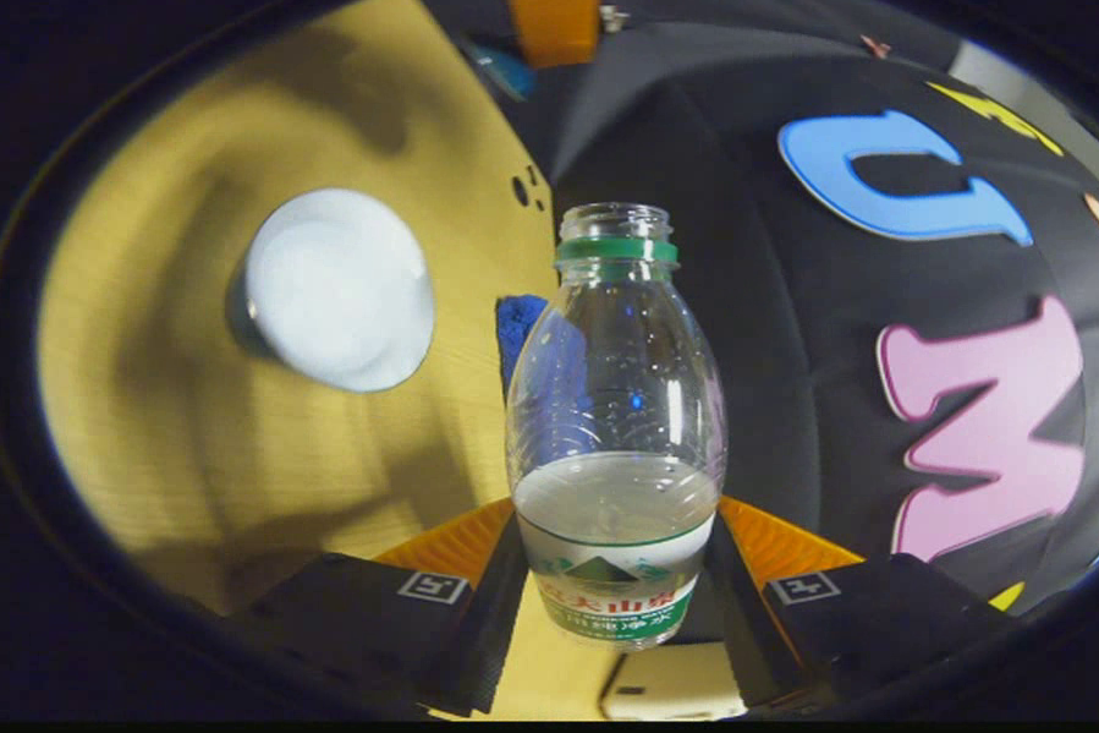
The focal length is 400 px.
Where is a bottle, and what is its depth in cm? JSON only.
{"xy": [613, 392], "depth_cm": 9.9}
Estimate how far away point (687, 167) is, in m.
0.492
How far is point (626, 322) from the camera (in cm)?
10.1
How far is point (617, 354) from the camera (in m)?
0.100
